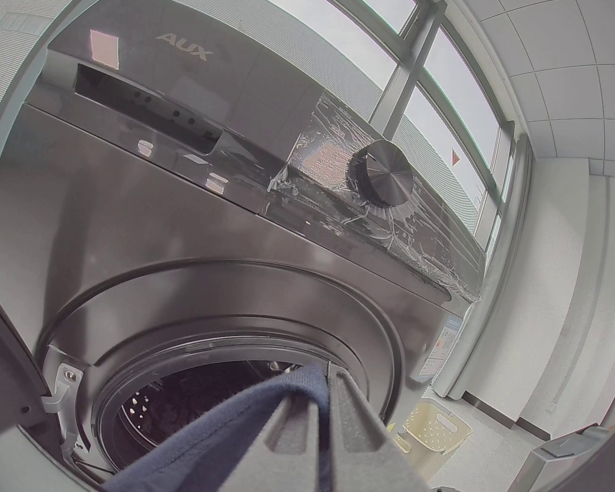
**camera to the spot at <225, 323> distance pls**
0.167 m

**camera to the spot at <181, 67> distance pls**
0.107 m

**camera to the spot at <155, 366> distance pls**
0.142 m

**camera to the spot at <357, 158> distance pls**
0.171 m

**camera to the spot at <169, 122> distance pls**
0.118 m

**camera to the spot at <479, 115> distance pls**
1.471 m

